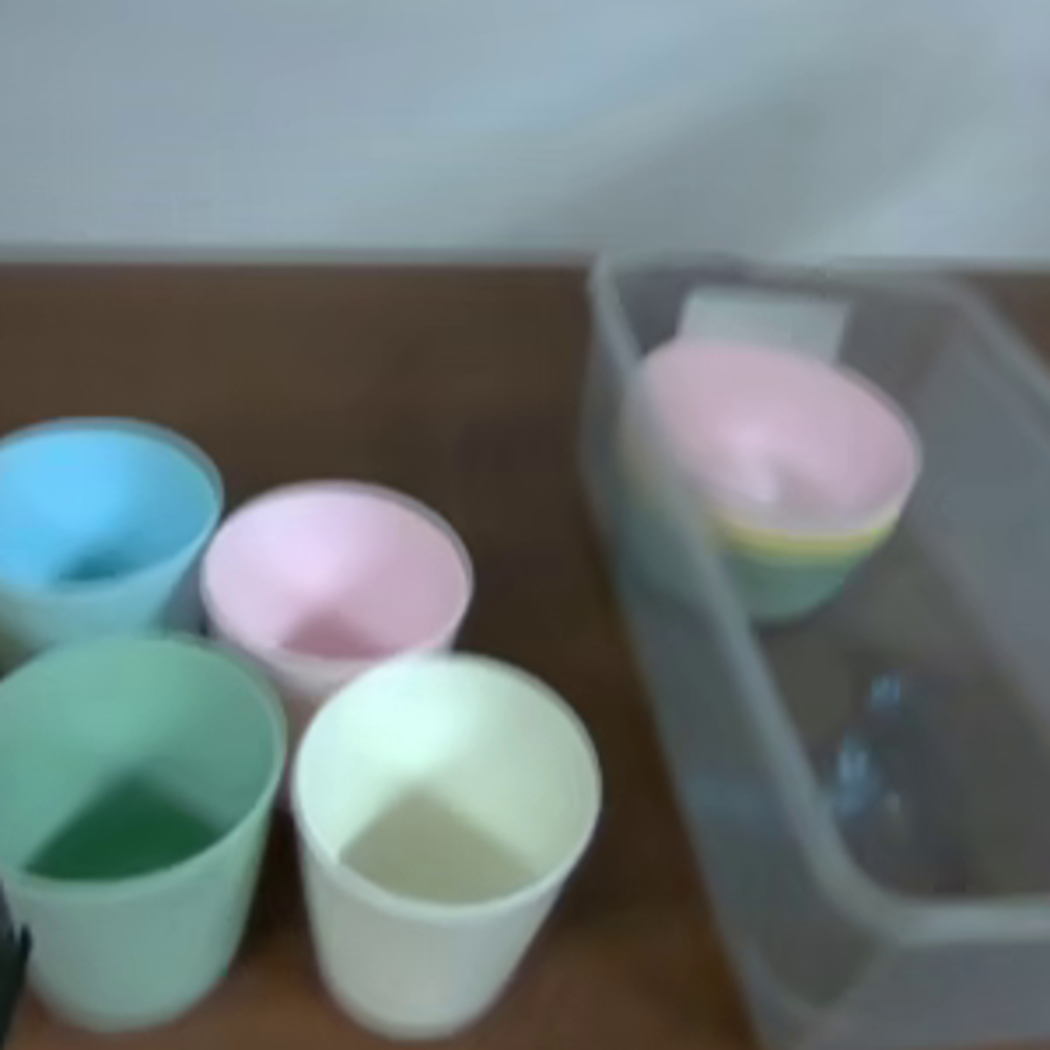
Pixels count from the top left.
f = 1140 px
(1) Looking through the camera, which side of the green cup at <117, 761> does the pink cup at <334, 579> sit on, left or right?
Solution: Right
(2) Where would you grab the pink cup at <334, 579>, its left or right side, to pull it out toward the nearest side edge of the image?
Solution: Left
(3) A cursor meant for the white cup at <442, 771> was placed on the blue cup at <78, 519> by mistake. Which direction, as seen in this photo, corrects it: left or right?
Solution: Right
(4) Would pushing the green cup at <117, 761> to the left, as seen from the camera, move it toward the white cup at <442, 771>?
Solution: No
